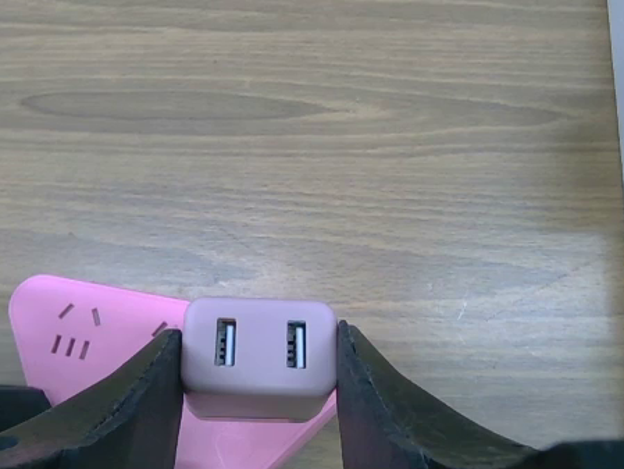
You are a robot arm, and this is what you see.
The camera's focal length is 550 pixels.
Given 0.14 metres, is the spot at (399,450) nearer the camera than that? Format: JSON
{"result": true}
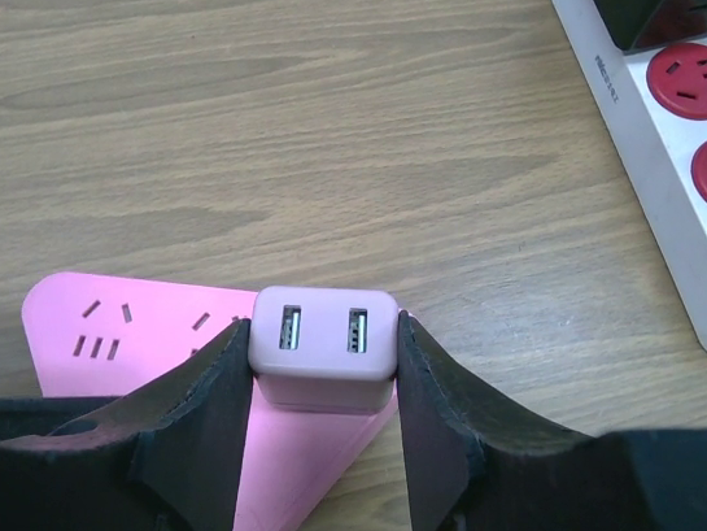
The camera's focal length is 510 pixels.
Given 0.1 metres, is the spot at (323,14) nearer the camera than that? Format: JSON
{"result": false}
